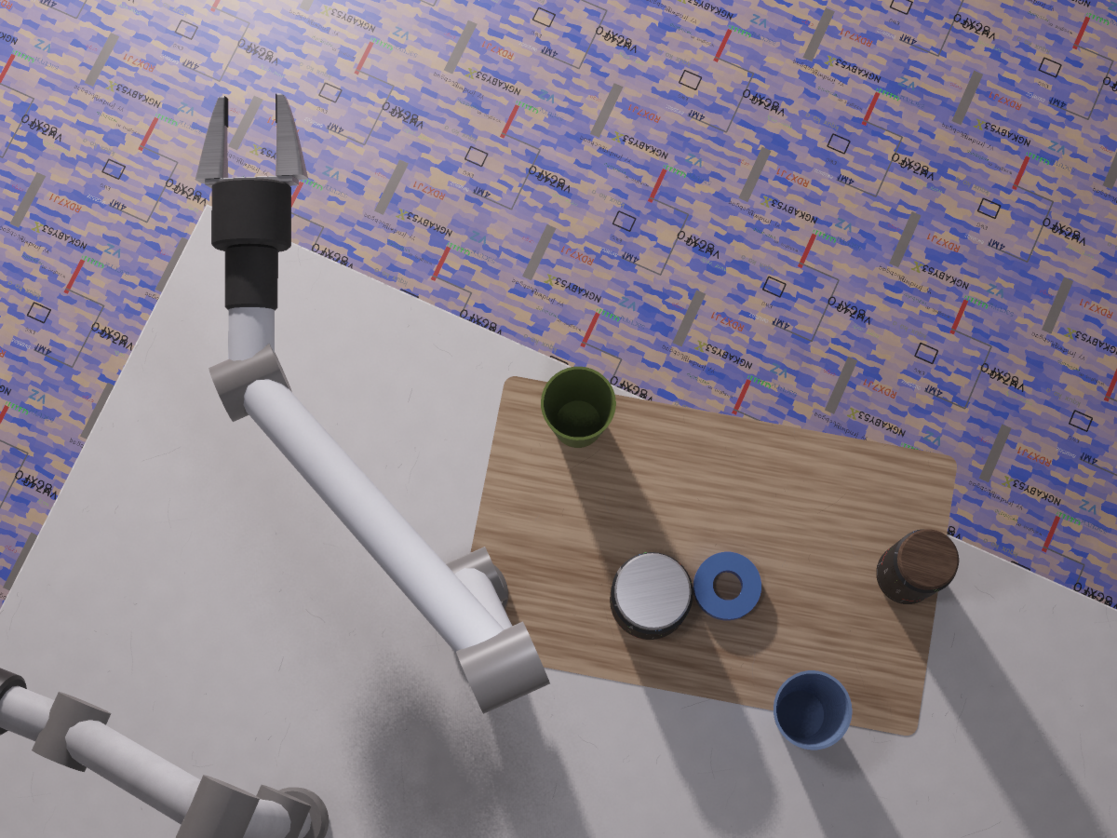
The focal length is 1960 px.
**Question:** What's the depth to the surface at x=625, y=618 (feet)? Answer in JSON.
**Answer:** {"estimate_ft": 6.6}

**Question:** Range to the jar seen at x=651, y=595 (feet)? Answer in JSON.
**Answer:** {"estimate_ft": 6.6}

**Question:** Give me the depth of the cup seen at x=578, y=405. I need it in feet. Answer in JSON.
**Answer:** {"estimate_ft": 7.0}

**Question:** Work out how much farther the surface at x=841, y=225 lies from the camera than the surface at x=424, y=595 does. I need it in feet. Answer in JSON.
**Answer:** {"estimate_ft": 4.0}

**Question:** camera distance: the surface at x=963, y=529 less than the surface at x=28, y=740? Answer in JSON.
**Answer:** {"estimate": false}

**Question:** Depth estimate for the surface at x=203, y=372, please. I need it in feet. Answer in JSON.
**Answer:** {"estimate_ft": 7.1}

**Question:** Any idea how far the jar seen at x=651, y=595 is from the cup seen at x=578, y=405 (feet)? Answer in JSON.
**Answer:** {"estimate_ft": 0.8}

